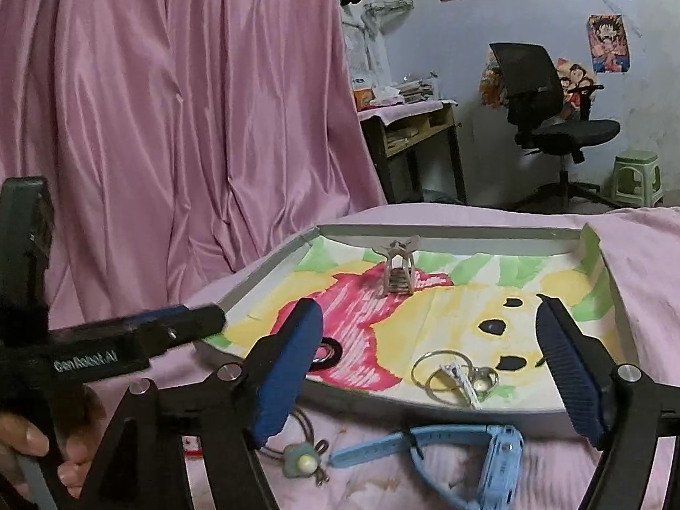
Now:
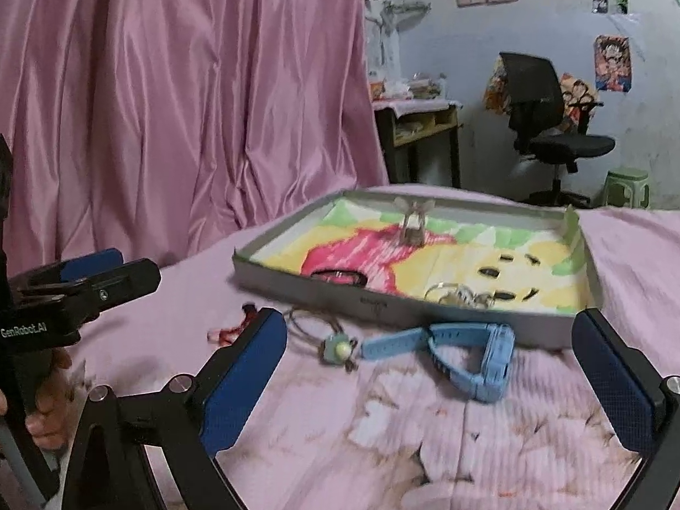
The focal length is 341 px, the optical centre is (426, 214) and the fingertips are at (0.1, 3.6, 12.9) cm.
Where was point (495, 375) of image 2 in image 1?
[495, 504]
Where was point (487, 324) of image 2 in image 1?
[486, 426]
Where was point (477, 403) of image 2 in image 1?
out of view
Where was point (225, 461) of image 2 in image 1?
out of view
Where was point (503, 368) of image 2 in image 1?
[505, 495]
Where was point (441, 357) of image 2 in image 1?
[429, 472]
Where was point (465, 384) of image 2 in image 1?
out of view
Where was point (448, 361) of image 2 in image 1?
[438, 476]
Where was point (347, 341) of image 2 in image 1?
[312, 450]
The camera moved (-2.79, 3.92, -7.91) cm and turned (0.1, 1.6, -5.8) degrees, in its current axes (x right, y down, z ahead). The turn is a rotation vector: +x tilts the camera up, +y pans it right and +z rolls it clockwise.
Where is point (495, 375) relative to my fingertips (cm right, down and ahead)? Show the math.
In image 1: (495, 504)
Lens distortion: too large to triangulate
Estimated depth ≈ 19.4 cm
Right of the camera ≈ 4.3 cm
Down from the camera ≈ 10.2 cm
Offset = (right, down, depth) − fingertips = (4.3, 10.2, 19.4) − (0.1, 3.6, 12.9) = (4.2, 6.6, 6.5) cm
Between the fingers? no
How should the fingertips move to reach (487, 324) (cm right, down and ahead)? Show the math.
In image 1: (486, 426)
Lens distortion: too large to triangulate
Estimated depth ≈ 24.2 cm
Right of the camera ≈ 4.5 cm
Down from the camera ≈ 8.2 cm
Offset = (right, down, depth) − fingertips = (4.5, 8.2, 24.2) − (0.1, 3.6, 12.9) = (4.4, 4.6, 11.3) cm
Between the fingers? no
